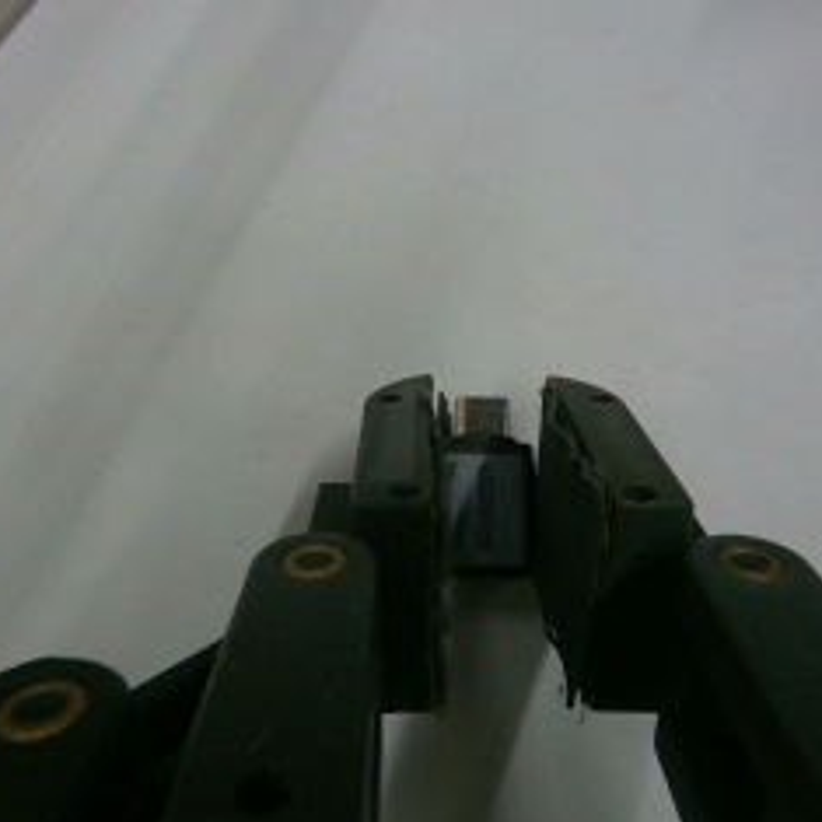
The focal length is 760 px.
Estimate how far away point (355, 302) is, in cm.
12.7
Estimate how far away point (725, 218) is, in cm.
13.5
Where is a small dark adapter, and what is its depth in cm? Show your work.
Pixel: (484, 459)
Edge pixels: (487, 400), (487, 575)
Size in pixels = 575 − 400 = 175 px
Real size ≈ 2.2 cm
Depth = focal length × real size / size in pixels = 760 × 2.2 / 175 = 9.6 cm
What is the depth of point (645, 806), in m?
0.098
